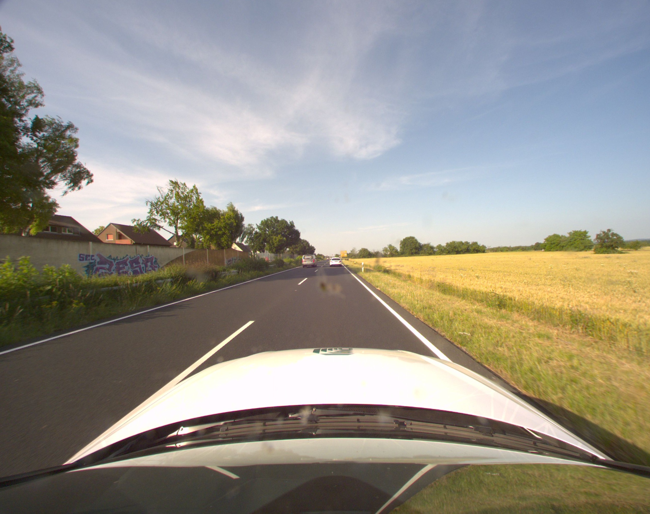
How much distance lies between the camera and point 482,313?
21.4 ft

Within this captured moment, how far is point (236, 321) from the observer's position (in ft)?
19.4

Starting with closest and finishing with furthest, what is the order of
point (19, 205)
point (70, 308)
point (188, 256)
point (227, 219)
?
point (70, 308) → point (19, 205) → point (188, 256) → point (227, 219)

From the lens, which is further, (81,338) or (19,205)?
(19,205)

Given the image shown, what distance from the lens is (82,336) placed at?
4.94 m

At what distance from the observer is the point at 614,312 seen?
21.7 ft

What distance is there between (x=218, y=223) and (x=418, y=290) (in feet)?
147

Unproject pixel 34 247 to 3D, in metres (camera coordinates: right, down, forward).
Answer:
(-19.27, -0.50, 15.88)

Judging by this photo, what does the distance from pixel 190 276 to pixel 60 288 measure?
5752 millimetres

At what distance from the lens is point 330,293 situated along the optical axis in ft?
34.5

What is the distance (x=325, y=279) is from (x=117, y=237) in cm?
5491

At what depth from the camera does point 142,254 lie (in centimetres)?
2482

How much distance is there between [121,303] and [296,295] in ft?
18.7

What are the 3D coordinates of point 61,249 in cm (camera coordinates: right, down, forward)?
(-1923, -42, 1741)

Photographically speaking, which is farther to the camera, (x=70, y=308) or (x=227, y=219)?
(x=227, y=219)

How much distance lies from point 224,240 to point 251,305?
1770 inches

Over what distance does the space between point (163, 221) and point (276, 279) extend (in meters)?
35.0

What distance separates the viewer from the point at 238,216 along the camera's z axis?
2193 inches

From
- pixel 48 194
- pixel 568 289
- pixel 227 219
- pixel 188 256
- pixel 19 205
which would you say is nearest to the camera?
pixel 568 289

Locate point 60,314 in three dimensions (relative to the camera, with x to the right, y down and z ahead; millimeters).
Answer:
(-6348, 1374, 5743)

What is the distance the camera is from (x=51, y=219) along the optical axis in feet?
69.3

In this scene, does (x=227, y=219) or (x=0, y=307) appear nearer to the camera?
(x=0, y=307)

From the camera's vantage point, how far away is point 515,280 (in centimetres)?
1483
